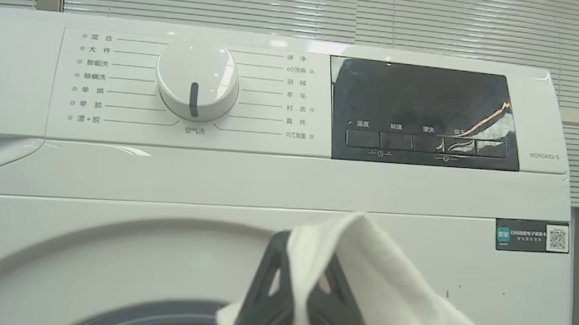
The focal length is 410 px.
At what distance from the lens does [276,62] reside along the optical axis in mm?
284

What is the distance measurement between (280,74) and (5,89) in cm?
17.3

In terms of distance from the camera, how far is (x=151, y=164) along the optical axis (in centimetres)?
25.9

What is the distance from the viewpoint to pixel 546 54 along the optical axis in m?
1.13

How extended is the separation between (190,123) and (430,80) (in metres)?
0.18

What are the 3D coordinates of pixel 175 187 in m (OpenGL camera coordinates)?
(-0.073, -0.017, -0.260)

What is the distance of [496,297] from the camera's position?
294mm

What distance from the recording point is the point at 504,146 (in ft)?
0.99

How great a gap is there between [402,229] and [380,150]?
5.9 centimetres

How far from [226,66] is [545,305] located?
29.7 cm

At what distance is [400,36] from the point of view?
107.0cm

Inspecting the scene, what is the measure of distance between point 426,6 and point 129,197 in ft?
3.42

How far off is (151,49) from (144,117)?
4.7 centimetres

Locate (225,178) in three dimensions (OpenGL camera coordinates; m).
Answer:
(-0.042, -0.012, -0.266)

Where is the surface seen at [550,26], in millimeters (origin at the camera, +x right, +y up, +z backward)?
(746, 388, -1127)

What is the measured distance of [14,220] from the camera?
0.807 ft

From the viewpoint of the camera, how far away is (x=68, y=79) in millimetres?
257

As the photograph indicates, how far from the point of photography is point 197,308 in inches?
10.70
